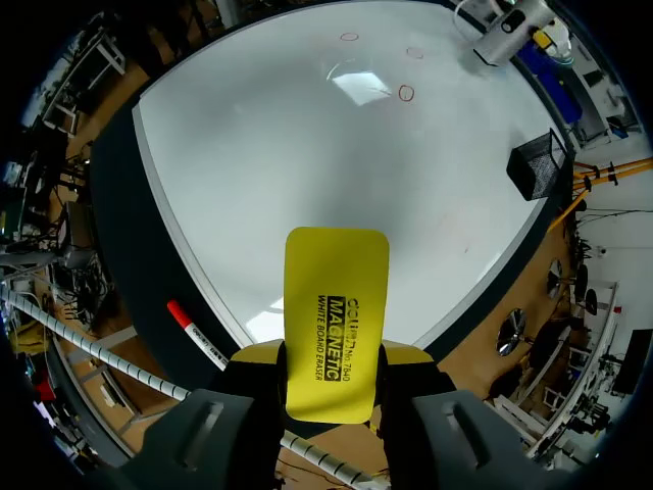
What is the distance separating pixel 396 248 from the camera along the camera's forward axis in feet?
0.730

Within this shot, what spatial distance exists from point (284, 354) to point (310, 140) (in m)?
0.211

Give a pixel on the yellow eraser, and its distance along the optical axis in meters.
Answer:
(337, 296), 0.092 meters

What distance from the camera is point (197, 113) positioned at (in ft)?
0.669

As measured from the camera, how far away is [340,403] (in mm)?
86

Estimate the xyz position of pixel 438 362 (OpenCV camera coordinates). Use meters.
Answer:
(0.143, 0.152, 0.236)

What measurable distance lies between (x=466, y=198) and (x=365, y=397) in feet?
0.832

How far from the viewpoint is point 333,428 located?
0.225 meters

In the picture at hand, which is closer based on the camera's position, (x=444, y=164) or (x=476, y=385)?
(x=444, y=164)

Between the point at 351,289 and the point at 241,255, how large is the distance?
0.155 metres

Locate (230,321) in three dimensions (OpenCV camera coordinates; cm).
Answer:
(-11.1, 7.8, 20.8)

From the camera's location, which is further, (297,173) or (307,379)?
(297,173)

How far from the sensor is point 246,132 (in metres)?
0.210

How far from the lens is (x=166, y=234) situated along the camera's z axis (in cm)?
20.4

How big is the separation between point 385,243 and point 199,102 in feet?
1.014

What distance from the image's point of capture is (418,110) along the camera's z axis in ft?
0.745

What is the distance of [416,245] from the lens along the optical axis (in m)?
0.225

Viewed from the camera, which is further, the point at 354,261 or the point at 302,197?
the point at 302,197
